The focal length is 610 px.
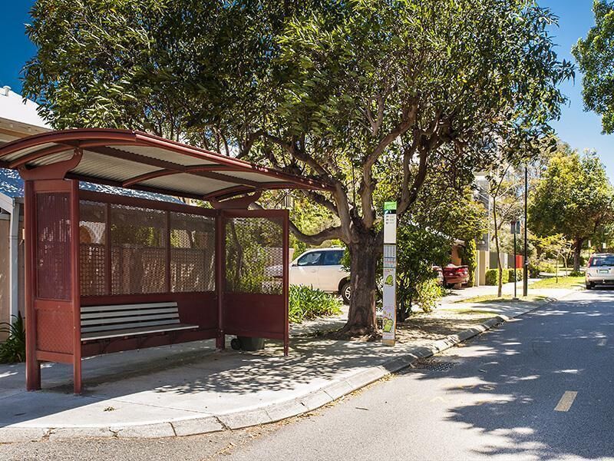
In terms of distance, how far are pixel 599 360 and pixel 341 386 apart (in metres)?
4.88

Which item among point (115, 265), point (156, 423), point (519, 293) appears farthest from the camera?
point (519, 293)

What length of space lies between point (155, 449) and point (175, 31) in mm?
7932

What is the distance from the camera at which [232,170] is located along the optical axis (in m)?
8.33

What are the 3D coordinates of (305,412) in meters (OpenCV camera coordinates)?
(-0.01, 2.07, 6.92)

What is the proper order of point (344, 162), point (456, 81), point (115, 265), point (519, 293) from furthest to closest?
1. point (519, 293)
2. point (344, 162)
3. point (456, 81)
4. point (115, 265)

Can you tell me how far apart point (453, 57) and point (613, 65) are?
32.7ft

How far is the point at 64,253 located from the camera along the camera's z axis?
7500 millimetres

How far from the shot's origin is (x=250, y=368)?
907 centimetres

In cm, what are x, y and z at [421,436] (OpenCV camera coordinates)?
(112, 200, 592)

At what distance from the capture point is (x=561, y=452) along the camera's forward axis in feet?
17.5

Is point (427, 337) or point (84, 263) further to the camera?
point (427, 337)

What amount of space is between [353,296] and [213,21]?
5986 mm

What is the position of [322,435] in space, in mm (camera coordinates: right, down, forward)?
(156, 2028, 6027)

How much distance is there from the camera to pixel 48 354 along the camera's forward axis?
24.6 ft

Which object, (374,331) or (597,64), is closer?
(374,331)

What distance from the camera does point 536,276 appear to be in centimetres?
4375

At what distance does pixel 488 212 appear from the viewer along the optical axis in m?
29.5

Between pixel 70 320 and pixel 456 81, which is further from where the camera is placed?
pixel 456 81

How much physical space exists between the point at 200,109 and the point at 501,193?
19172 mm

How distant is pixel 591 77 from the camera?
18.3 m

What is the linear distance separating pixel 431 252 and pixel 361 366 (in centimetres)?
521

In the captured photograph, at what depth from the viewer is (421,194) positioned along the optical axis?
49.1 feet
